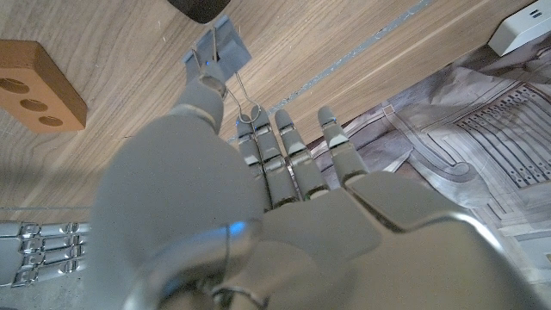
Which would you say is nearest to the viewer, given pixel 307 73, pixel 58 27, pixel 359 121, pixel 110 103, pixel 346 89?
pixel 58 27

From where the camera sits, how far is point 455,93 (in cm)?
47.6

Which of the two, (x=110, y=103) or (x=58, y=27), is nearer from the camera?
(x=58, y=27)

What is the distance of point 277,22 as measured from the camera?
0.265 metres

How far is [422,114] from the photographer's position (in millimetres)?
514

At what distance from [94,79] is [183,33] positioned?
0.446 ft

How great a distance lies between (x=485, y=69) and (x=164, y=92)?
70.5 centimetres

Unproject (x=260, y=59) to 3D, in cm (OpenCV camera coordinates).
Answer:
(-1.7, -14.8, 30.7)

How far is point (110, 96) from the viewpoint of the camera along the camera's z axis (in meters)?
0.282

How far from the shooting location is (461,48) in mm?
451

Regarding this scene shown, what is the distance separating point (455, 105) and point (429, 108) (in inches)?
1.97

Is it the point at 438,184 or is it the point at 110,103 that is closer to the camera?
the point at 110,103

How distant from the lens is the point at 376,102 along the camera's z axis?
1.812 ft

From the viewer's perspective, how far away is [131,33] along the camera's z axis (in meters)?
0.223

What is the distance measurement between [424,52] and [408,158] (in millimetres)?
237

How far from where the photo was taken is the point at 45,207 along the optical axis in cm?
48.6

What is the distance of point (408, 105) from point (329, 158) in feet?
0.847

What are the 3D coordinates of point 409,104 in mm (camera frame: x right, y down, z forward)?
(395, -146, 547)

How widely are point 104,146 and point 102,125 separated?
6.3 cm

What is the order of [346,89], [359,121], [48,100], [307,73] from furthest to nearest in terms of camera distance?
[359,121], [346,89], [307,73], [48,100]

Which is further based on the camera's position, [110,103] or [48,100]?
[110,103]

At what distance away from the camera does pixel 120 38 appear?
0.224 metres

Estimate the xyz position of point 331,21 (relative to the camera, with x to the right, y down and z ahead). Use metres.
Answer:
(0.090, -0.191, 0.289)
